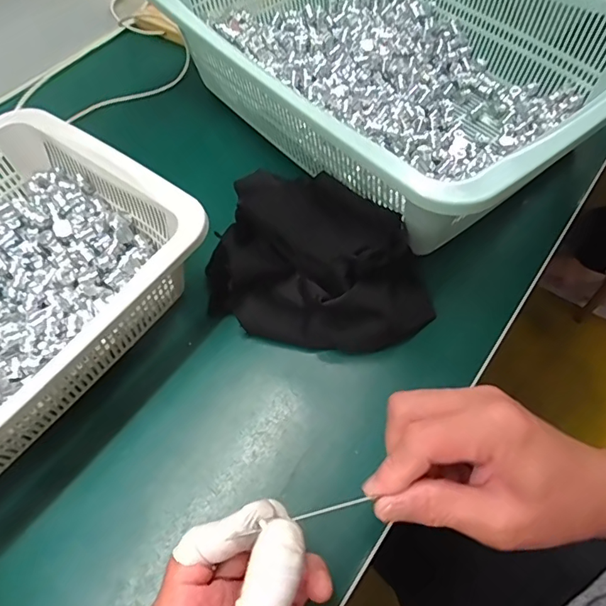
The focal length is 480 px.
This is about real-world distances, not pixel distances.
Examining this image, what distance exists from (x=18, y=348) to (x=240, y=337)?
0.529 feet

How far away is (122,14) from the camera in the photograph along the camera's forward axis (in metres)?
0.643

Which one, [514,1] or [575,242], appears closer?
[514,1]

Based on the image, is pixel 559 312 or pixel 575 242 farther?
pixel 575 242

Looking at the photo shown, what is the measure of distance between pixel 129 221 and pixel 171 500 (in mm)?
229

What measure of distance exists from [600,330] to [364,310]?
1.294m

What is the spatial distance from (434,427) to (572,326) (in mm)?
1332

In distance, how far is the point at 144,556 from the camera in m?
0.319

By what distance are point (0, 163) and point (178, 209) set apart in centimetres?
20.8

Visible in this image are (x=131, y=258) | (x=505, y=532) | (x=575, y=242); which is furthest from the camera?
(x=575, y=242)

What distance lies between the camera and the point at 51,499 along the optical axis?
1.138ft

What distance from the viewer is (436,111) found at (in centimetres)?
52.2

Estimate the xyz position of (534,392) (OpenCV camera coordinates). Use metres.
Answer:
(0.662, 0.256, 1.381)

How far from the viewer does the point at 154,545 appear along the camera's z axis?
32.2 centimetres

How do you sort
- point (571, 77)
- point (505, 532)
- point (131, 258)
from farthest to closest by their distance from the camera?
1. point (571, 77)
2. point (131, 258)
3. point (505, 532)

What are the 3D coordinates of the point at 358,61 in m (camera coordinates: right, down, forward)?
(0.064, -0.279, 0.558)

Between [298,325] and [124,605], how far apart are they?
21.9 centimetres

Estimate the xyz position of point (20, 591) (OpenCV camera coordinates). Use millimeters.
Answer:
(-186, 190, 318)

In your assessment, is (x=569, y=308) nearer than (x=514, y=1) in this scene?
No

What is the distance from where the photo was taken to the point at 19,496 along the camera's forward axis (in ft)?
1.129

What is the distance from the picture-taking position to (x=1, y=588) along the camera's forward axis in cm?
31.9

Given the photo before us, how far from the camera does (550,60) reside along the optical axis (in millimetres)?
508

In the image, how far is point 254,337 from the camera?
0.395 meters
